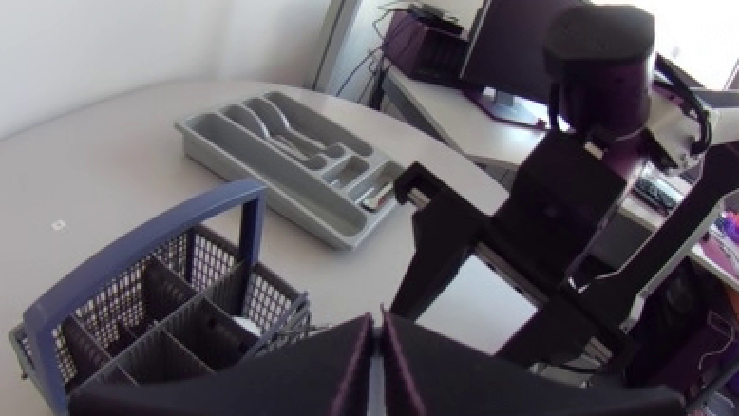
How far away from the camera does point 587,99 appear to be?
186mm

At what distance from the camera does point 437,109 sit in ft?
4.319

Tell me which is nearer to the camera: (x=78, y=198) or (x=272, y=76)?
(x=78, y=198)

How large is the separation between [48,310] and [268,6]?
1.107 meters

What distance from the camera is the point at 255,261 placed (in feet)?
1.281

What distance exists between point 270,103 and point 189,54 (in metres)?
0.304

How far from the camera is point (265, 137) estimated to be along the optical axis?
0.757m

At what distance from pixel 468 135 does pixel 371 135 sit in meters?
0.374

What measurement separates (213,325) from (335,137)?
0.554m

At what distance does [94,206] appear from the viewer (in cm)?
51.5

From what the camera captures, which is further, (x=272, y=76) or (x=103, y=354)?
(x=272, y=76)

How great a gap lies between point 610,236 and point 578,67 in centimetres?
243.0

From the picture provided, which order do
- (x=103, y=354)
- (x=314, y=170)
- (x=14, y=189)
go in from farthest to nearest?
(x=314, y=170)
(x=14, y=189)
(x=103, y=354)

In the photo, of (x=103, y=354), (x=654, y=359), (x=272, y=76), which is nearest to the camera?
(x=103, y=354)

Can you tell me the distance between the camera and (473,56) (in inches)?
49.67

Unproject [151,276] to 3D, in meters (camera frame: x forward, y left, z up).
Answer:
(0.360, 0.202, -0.063)

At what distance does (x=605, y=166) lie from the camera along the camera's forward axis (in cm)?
16.7

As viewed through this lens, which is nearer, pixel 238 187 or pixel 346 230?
pixel 238 187

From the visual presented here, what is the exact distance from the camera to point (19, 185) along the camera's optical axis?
0.483 meters

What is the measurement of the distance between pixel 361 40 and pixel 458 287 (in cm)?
126.1

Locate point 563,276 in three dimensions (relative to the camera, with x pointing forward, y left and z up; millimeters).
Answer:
(198, -97, -34)

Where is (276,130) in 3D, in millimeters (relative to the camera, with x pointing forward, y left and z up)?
(813, 181, 151)

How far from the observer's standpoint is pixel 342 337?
3.25 inches
